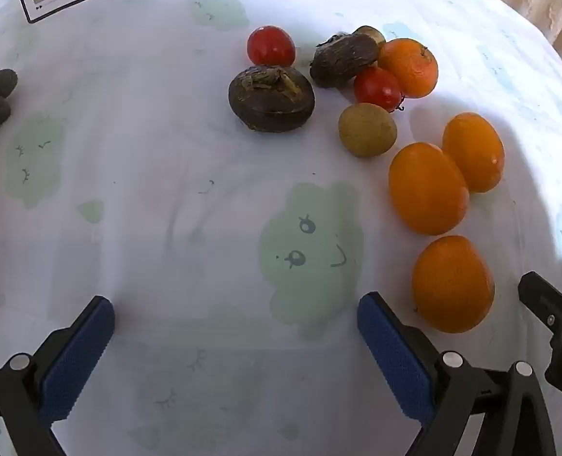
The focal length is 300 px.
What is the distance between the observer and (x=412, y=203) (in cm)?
11.7

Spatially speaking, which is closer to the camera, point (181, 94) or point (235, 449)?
point (235, 449)

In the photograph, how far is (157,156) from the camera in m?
0.129

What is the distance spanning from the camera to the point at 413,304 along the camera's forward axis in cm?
12.2

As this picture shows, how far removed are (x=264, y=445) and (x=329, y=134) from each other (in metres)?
0.145

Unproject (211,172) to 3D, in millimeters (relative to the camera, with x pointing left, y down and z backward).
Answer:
(31, -25, -130)

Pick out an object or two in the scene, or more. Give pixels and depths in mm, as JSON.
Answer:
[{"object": "white tablecloth", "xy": [152, 144], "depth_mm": 131}, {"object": "dark round fruit", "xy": [270, 99], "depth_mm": 126}, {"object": "dark oblong fruit", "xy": [343, 58], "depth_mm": 135}, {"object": "small green-brown fruit", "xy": [366, 129], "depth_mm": 128}]

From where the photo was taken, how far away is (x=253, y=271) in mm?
118

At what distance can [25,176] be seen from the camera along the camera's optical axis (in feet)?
0.378

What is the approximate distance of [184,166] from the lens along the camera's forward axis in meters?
0.129

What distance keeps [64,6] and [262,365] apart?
346 millimetres

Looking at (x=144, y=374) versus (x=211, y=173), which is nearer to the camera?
(x=144, y=374)

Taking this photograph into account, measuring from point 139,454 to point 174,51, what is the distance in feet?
0.722

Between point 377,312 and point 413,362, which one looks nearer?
point 413,362

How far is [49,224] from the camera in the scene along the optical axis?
11.0 centimetres

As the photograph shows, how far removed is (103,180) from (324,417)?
14.3cm

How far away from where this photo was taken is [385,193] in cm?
13.8

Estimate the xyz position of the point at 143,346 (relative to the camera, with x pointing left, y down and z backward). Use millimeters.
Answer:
(52, 48, -101)
